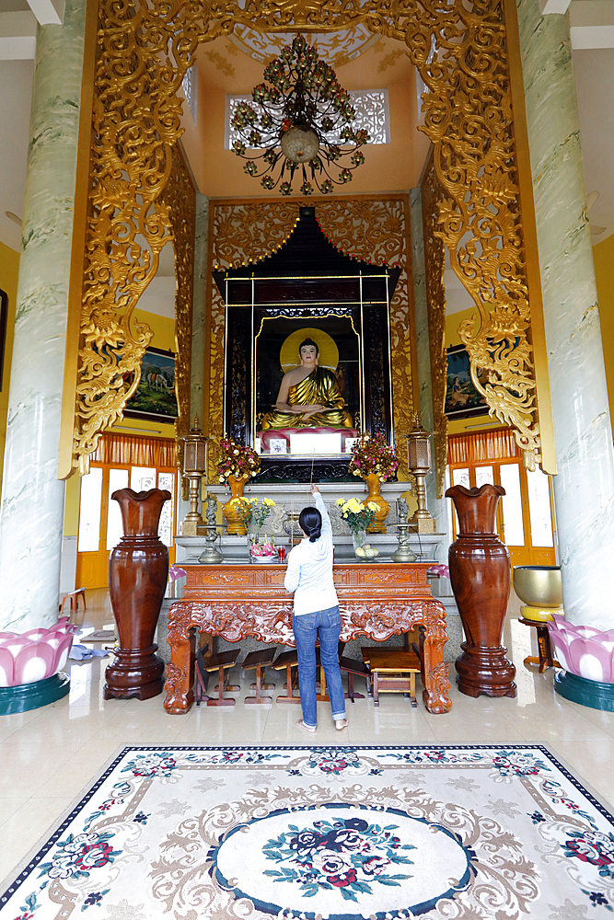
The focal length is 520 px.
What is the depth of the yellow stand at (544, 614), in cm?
398.8
